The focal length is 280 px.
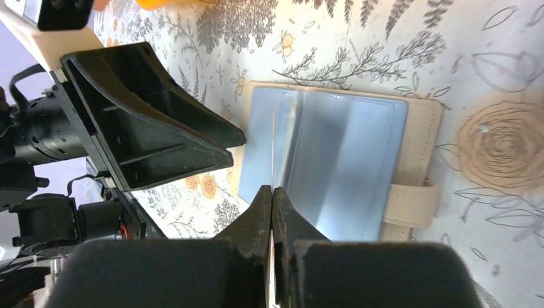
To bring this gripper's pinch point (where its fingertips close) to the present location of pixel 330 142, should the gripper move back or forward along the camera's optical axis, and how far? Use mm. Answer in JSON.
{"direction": "forward", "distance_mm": 21}

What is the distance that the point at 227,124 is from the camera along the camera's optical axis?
0.23 meters

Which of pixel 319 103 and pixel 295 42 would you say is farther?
pixel 295 42

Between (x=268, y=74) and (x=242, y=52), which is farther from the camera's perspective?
(x=242, y=52)

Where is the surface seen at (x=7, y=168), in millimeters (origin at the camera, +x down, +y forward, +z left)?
(10, 239, 233)

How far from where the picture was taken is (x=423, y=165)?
14.3 centimetres

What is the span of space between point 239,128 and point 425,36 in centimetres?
16.2

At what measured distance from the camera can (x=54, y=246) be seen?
40.2cm

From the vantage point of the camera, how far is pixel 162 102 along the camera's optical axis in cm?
23.1

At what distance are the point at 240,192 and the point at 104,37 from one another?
488 millimetres

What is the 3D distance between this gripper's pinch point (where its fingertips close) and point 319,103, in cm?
6.8

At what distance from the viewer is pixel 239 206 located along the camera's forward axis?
0.27 m

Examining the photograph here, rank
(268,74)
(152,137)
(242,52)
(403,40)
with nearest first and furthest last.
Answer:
1. (403,40)
2. (152,137)
3. (268,74)
4. (242,52)

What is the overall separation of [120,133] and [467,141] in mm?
215

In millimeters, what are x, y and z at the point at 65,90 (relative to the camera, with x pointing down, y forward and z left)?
(-45, 182, 139)

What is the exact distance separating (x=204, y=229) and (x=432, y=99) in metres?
0.26

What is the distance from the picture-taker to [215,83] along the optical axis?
280 mm

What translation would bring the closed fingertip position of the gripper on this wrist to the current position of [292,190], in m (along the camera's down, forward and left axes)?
(0.006, 0.054, -0.014)

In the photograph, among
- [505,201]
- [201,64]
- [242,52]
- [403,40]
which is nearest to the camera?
[505,201]

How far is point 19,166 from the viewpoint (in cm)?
24.9

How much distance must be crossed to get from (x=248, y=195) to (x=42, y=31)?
186mm

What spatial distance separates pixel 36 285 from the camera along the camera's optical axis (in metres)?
1.20

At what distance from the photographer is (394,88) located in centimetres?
15.7

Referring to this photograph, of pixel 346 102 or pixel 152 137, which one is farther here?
pixel 152 137

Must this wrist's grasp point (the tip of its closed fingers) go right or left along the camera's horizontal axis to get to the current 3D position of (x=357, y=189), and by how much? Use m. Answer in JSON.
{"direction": "right", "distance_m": 0.047}

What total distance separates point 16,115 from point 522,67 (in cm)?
32.6

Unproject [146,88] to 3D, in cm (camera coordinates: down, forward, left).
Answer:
(-5.7, 22.8, 10.6)
